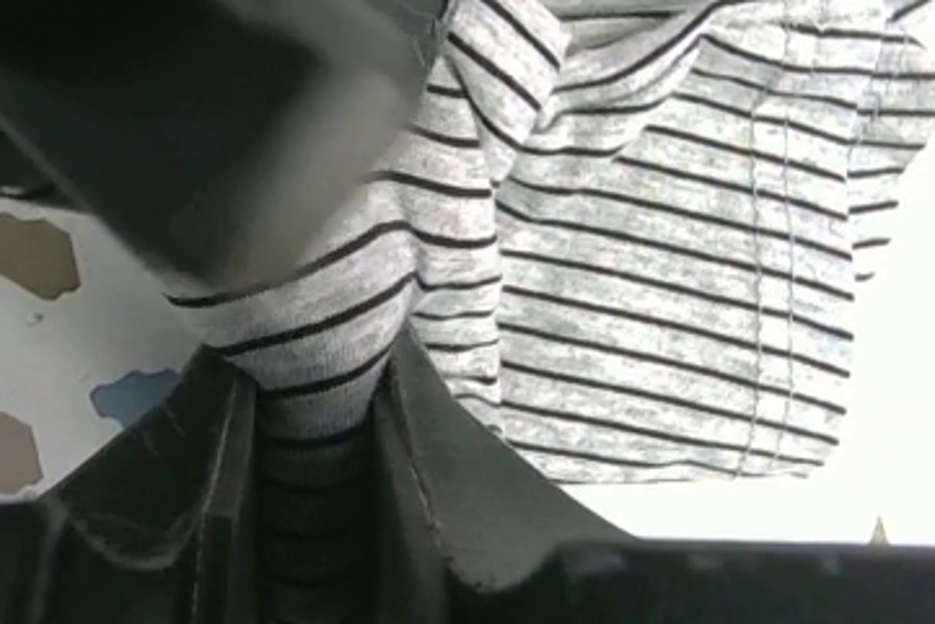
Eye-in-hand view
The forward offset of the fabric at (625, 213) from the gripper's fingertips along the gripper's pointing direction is 20 mm.
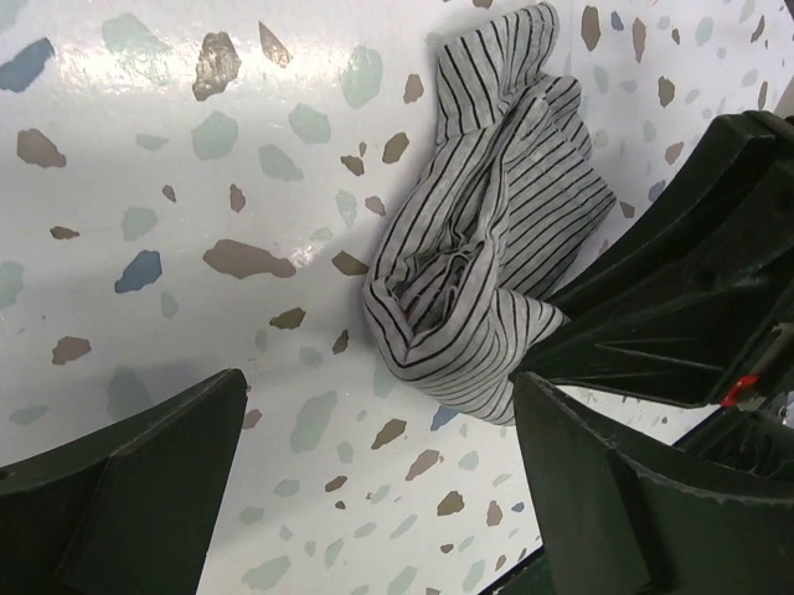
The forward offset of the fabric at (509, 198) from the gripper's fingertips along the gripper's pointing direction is 90 mm.
